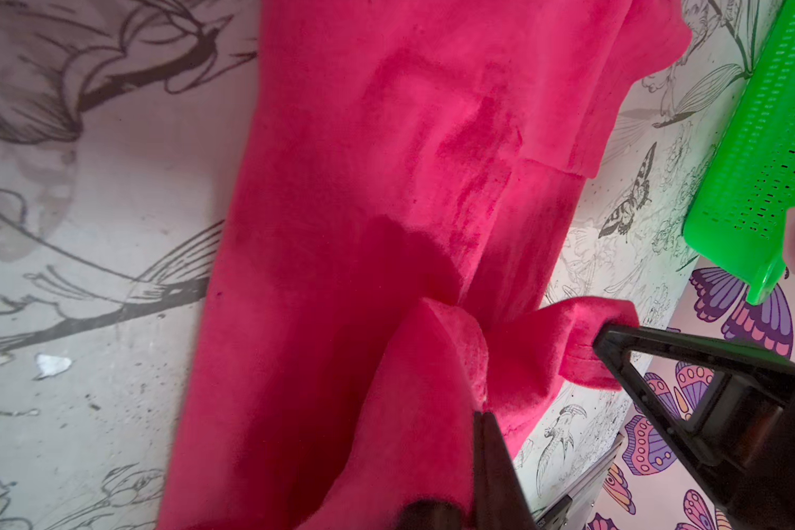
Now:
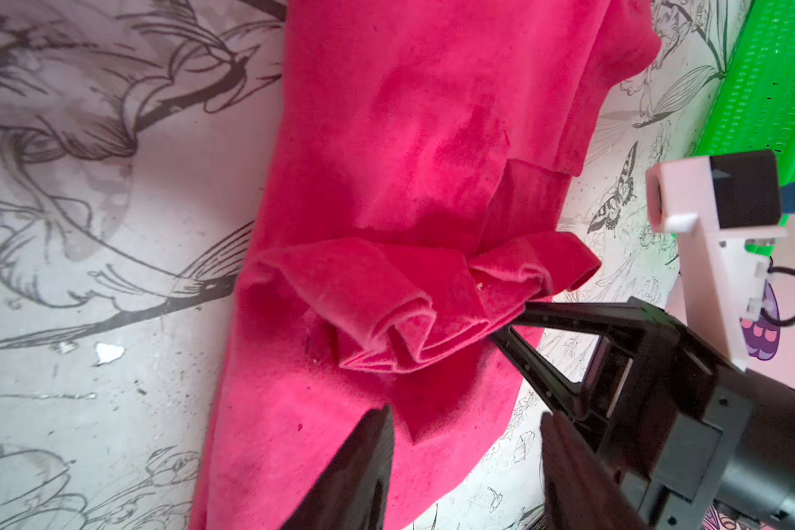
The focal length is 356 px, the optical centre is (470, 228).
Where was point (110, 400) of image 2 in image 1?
[56, 416]
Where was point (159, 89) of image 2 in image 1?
[108, 62]
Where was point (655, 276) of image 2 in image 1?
[665, 282]
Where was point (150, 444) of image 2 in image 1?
[106, 463]
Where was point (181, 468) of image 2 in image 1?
[144, 487]
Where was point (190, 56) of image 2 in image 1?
[147, 24]
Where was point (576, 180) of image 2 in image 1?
[590, 182]
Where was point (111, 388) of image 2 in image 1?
[57, 403]
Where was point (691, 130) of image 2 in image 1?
[711, 132]
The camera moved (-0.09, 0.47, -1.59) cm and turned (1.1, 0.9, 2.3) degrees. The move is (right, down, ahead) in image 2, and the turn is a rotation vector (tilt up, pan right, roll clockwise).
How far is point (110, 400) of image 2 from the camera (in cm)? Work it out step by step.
Match in image 1: (56, 416)
Lens distortion: small, but non-square pixels can throw off triangulation
Depth by eye ~ 11.1 cm
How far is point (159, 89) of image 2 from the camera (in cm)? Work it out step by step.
Match in image 1: (108, 62)
Lens distortion: small, but non-square pixels can throw off triangulation
Depth by eye ~ 9.6 cm
